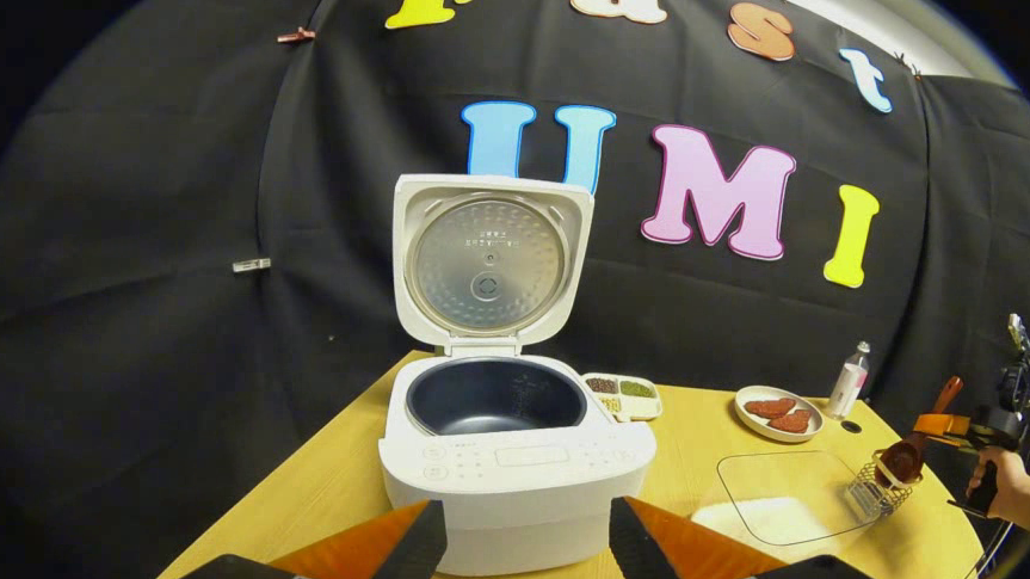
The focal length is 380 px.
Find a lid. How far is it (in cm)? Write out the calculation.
Location: (492, 231)
Endpoints: (394, 262), (580, 268)
Span in pixels = √((580 − 394)² + (268 − 262)²) = 186 px
Actual span ≈ 22.6 cm
Distance from the camera = focal length × actual span / span in pixels = 380 × 22.6 / 186 = 46.2 cm
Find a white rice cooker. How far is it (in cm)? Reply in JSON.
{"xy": [503, 445], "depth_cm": 27.8}
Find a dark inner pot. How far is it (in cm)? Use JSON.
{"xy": [481, 394], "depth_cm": 51.6}
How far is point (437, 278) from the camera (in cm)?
44.5
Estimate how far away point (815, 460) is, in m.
0.498
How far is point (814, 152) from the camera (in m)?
0.611
